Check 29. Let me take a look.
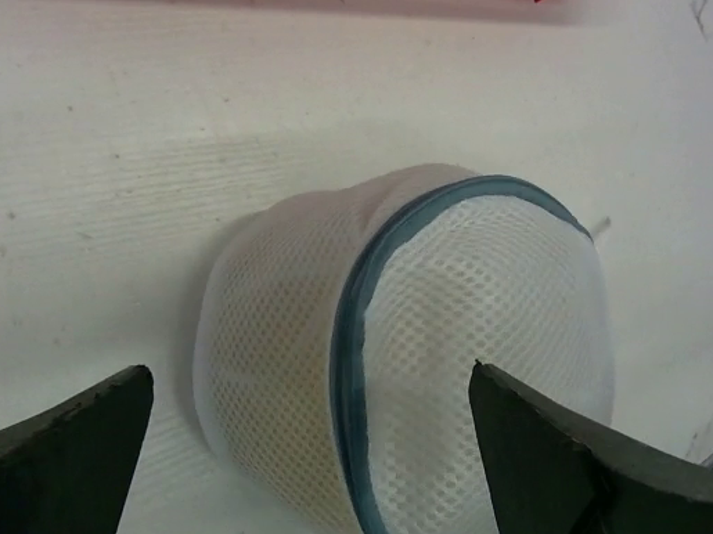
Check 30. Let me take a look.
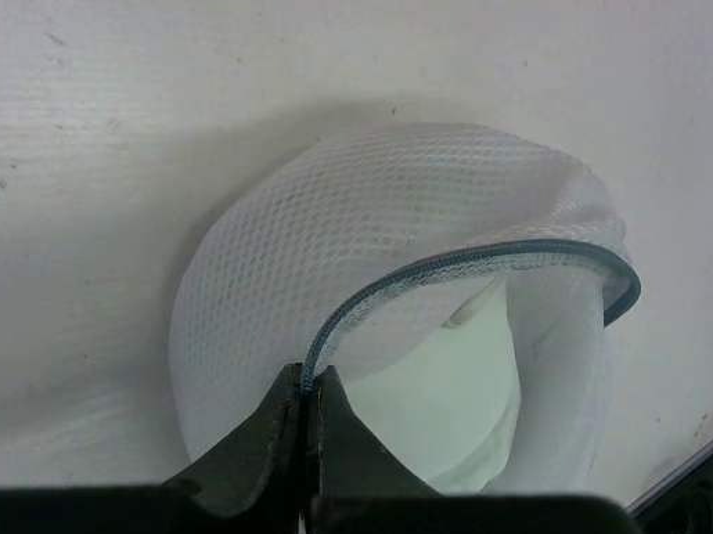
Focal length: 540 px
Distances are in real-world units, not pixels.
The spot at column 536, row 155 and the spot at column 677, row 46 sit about 31.6 cm from each other.
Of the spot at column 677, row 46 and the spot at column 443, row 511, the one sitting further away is the spot at column 677, row 46.
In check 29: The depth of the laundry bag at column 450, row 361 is 17.4 cm.
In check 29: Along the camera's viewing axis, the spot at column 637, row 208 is 48.5 cm out.
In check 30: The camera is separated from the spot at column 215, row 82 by 20.3 cm.
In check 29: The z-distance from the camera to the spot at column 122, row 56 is 25.6 cm.
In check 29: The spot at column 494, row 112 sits 39.1 cm from the camera.
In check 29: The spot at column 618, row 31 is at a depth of 47.5 cm.
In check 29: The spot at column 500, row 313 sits 18.2 cm from the camera.
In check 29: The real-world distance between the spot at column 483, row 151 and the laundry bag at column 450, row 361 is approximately 24.5 cm.
